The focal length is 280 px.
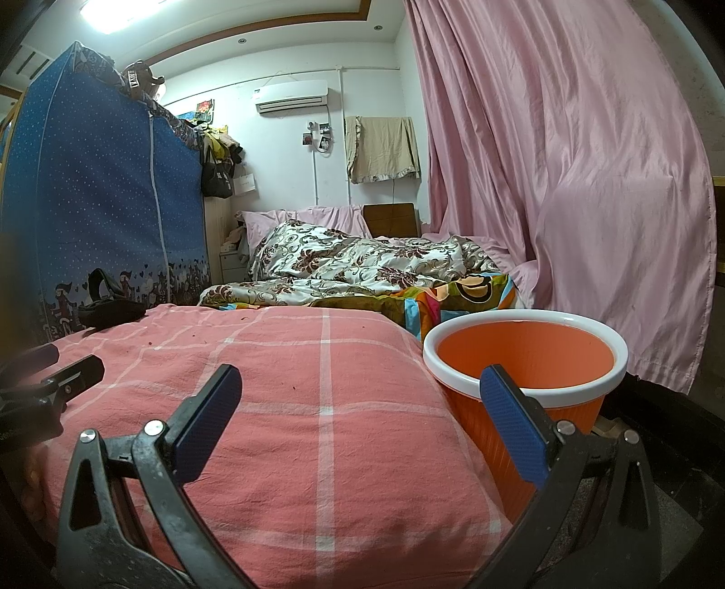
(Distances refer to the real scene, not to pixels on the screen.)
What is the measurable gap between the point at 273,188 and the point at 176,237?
1.51 meters

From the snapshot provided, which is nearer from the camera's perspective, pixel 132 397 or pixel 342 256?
pixel 132 397

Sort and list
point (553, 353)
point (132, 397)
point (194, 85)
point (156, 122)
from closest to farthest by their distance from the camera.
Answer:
point (132, 397) → point (553, 353) → point (156, 122) → point (194, 85)

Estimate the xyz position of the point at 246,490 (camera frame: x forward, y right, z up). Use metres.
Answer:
(0.121, -0.065, -0.119)

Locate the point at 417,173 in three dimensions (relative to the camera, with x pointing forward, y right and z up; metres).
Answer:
(2.641, 0.612, 1.177)

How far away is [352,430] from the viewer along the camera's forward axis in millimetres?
170

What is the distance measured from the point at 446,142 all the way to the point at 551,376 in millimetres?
1654

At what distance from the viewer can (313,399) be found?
198 mm

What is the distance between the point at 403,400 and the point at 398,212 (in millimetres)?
2747

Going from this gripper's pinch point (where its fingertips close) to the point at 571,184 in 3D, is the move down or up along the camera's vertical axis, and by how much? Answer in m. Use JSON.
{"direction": "up", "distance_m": 0.285}

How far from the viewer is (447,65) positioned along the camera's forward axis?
49.22 inches

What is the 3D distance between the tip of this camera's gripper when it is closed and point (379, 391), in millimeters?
95

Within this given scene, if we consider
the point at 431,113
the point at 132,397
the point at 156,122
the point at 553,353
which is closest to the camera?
the point at 132,397

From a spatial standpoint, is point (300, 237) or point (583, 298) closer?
point (583, 298)

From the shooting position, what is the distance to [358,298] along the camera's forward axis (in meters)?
0.83

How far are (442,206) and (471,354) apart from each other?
1.86 m

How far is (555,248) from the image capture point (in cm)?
57.8

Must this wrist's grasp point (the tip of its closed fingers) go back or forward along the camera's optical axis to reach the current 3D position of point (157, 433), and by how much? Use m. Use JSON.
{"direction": "back", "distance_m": 0.075}

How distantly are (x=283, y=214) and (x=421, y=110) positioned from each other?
173.0 cm

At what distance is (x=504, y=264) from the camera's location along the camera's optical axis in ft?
3.62

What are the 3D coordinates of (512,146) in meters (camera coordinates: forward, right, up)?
(1.101, 0.773, 0.706)

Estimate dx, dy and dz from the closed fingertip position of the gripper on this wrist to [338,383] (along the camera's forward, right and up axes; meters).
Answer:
(0.089, -0.017, -0.041)

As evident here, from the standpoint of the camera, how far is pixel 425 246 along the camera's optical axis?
1257 mm

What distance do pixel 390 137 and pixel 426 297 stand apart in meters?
2.44

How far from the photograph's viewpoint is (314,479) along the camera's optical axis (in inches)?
5.27

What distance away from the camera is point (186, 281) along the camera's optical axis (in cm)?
149.3

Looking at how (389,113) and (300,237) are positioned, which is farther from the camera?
(389,113)
